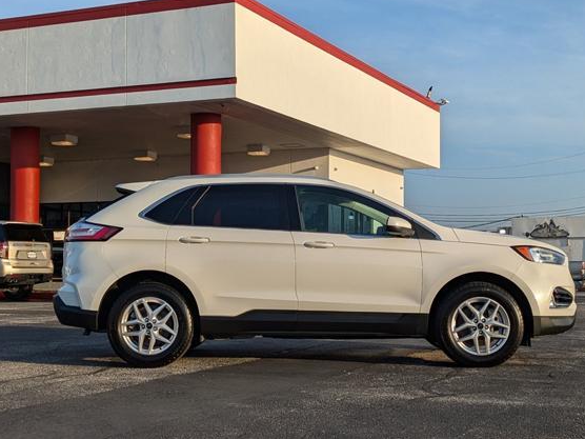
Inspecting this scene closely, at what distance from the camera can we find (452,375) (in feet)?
22.7

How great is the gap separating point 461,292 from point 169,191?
9.93ft

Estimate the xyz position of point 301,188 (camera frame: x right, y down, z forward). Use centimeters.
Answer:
(9, -30, 754)

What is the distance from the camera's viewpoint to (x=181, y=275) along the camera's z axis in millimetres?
7289

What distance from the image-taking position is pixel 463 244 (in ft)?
23.9

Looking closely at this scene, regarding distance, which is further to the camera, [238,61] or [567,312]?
[238,61]

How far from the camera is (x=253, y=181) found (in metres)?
7.63

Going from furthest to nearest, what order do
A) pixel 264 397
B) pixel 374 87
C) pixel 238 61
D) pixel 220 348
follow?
pixel 374 87, pixel 238 61, pixel 220 348, pixel 264 397

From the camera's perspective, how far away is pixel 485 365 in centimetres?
723

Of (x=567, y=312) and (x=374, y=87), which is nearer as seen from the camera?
(x=567, y=312)

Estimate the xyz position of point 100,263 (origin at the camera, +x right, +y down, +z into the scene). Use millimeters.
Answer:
(-1857, 427, 7380)

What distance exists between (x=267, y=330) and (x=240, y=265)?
26.1 inches

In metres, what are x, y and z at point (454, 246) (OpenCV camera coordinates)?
(1.54, 0.26, 7.26)

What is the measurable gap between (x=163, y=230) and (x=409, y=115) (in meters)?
21.2

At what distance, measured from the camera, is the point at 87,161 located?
98.9 ft

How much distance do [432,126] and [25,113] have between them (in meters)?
16.1

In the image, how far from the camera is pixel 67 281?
7.53 metres

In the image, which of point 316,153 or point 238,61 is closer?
point 238,61

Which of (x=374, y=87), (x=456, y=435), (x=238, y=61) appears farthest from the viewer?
(x=374, y=87)

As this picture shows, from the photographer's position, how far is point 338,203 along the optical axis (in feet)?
24.9

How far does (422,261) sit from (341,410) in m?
2.18

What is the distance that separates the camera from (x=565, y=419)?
519 centimetres

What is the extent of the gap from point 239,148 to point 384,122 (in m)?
5.29
